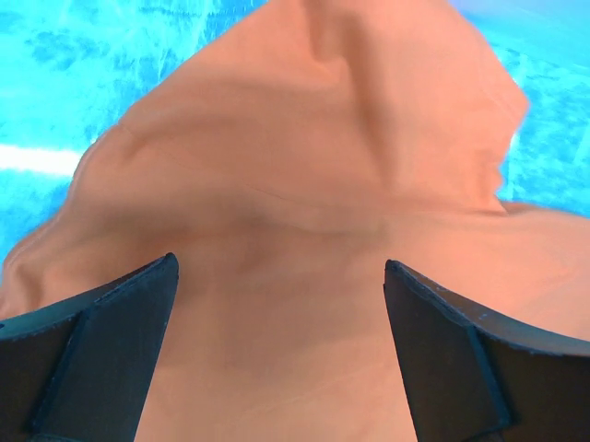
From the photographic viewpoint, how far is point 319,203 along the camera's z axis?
0.622ft

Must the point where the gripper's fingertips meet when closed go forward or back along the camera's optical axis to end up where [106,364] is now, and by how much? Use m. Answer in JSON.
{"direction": "back", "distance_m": 0.054}

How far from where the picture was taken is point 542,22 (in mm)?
195

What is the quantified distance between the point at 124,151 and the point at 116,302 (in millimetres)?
78

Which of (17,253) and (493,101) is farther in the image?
(493,101)

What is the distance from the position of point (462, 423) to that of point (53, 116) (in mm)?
170

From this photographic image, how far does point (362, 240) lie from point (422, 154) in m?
0.061

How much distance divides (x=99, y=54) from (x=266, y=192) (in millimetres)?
91

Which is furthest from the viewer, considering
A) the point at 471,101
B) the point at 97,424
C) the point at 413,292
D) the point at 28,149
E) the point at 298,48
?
the point at 471,101

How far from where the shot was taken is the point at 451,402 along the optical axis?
0.282 feet

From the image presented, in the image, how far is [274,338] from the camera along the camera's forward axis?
19.4 centimetres

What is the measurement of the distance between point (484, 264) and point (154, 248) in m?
0.207

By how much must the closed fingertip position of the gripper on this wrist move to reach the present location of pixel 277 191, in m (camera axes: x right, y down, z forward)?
(-0.002, -0.033, 0.031)

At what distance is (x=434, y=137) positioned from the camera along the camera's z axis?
208 mm

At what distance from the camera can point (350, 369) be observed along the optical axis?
0.711 ft

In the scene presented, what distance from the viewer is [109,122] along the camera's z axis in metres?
0.148

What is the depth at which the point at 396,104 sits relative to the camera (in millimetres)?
195

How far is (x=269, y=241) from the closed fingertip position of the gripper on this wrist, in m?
0.036

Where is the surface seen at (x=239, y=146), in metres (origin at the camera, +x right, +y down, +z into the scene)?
(-0.026, -0.036, 0.169)

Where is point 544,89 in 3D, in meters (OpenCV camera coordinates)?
(0.163, -0.087, 0.232)

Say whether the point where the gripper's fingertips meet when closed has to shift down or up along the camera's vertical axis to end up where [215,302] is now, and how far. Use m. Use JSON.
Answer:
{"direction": "down", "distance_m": 0.022}

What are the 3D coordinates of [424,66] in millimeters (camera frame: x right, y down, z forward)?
(72, -86, 197)

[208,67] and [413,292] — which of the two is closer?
[413,292]

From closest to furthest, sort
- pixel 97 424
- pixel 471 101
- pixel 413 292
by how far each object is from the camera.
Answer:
pixel 97 424, pixel 413 292, pixel 471 101

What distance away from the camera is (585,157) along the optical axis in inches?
10.19
